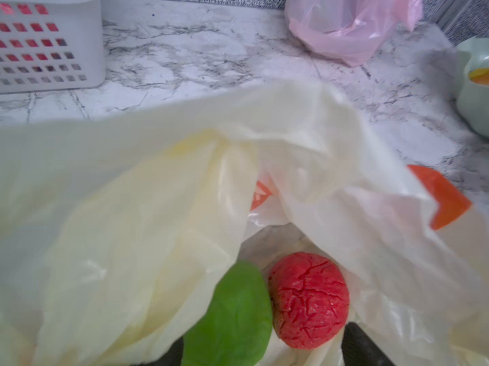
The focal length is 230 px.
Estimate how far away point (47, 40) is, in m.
0.19
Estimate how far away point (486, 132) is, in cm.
35.8
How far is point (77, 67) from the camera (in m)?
0.23
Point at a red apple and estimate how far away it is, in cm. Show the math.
Location: (309, 301)
Opposite edges: (272, 305), (349, 293)
Span in the image = √((349 − 272)² + (305 − 293)²) = 78 px
True span ≈ 5.0 cm
Distance = focal length × true span ÷ span in the image = 230 × 5.0 ÷ 78 = 14.7 cm
